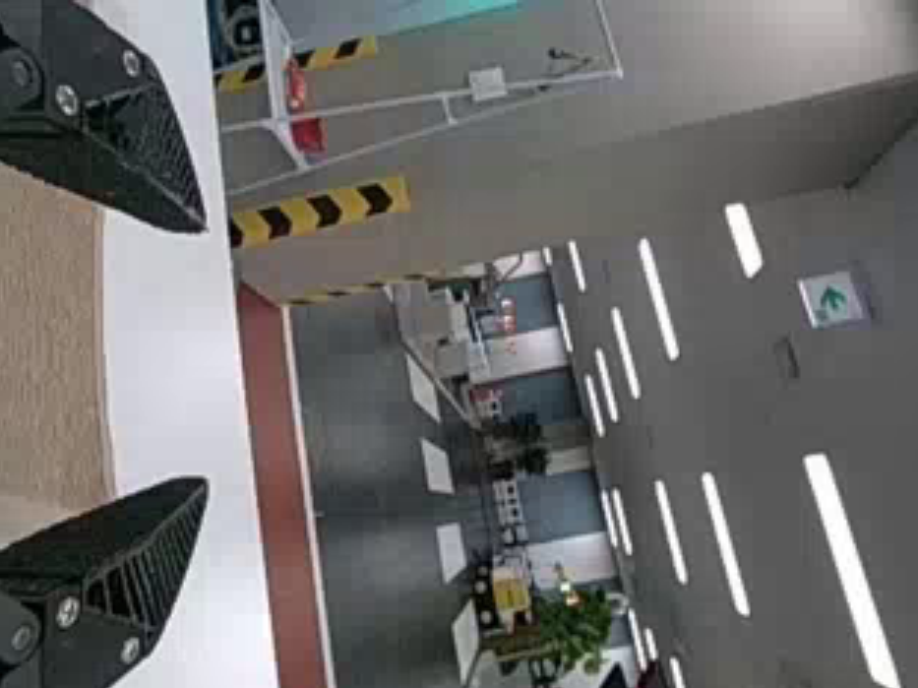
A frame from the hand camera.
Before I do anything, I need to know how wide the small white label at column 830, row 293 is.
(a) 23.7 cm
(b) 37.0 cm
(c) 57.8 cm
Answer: a
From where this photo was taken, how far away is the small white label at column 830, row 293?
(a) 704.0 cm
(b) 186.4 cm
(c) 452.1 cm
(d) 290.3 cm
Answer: d
